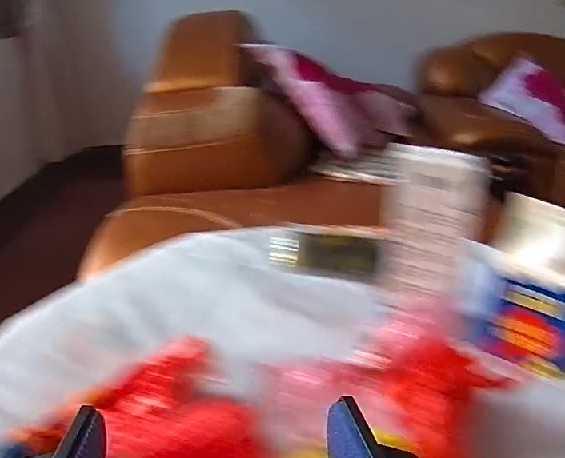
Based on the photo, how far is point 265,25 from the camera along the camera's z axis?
255.1cm

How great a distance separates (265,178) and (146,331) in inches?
38.37

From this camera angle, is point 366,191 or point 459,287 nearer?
point 459,287

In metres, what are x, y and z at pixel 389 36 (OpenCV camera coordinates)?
(0.615, -1.076, 2.575)

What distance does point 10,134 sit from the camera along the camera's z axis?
2.144 metres

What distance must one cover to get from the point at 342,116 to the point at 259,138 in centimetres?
35.9

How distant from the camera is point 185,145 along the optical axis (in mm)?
1250

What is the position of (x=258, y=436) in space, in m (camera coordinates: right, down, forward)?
(-0.009, 0.092, 0.206)

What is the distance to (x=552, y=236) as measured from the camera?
0.301 m

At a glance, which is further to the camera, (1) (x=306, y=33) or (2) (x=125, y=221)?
(1) (x=306, y=33)

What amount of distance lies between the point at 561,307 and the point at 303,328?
19.0 centimetres

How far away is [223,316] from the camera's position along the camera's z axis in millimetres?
370

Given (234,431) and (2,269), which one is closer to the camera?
(234,431)

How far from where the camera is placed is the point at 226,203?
3.831 ft

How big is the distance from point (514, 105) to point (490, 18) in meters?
0.809

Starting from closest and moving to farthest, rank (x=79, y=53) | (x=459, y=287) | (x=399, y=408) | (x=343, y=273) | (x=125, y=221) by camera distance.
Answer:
(x=399, y=408) < (x=459, y=287) < (x=343, y=273) < (x=125, y=221) < (x=79, y=53)

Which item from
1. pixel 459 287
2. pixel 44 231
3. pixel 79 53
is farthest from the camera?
pixel 79 53

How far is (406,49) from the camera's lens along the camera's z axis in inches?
102.36

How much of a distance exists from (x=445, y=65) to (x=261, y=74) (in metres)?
1.266

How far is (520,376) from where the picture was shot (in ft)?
1.039

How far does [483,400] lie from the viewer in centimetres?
29.5

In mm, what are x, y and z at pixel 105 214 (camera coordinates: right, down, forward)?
(-813, -77, 2185)

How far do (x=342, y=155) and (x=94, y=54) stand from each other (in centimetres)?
175.8
